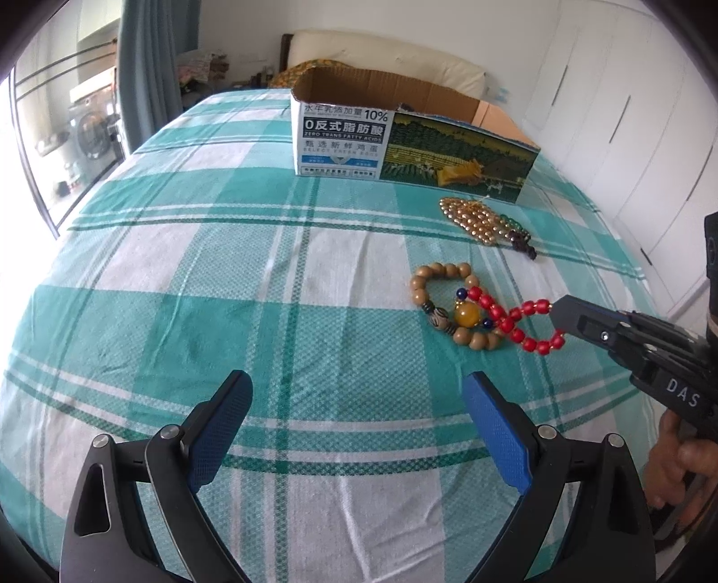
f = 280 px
Is it more than 6 cm from the camera to the surface at (300, 449)? Yes or no? yes
Depth of the surface at (373, 190) from the viewer, in cm? No need to be exact. approx. 26 cm
Can you see whether the surface at (448, 130) or the surface at (220, 509) is farther from the camera? the surface at (448, 130)
Could you estimate how far the surface at (126, 244) is from the camera, in cm? No need to be exact. approx. 17 cm
